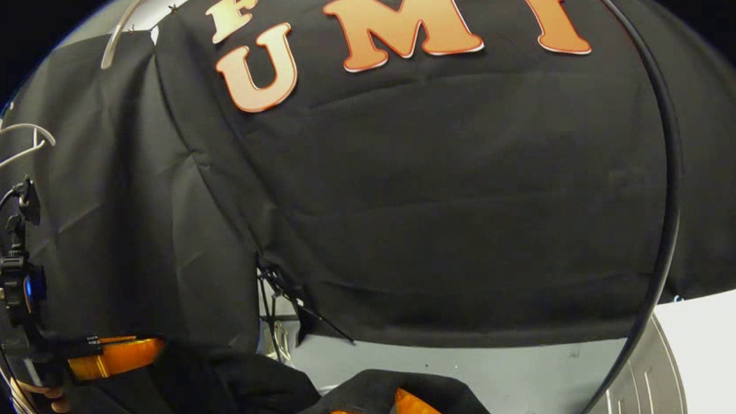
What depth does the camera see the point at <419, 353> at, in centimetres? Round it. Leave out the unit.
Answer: 101
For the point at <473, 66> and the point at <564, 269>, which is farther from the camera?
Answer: point at <564, 269>
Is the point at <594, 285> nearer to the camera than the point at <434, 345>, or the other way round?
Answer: point at <594, 285>
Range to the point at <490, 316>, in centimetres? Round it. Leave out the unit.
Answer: 94
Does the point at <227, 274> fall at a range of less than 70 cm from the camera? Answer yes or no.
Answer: No.
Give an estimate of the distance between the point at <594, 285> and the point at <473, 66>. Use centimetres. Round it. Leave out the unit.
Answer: 92
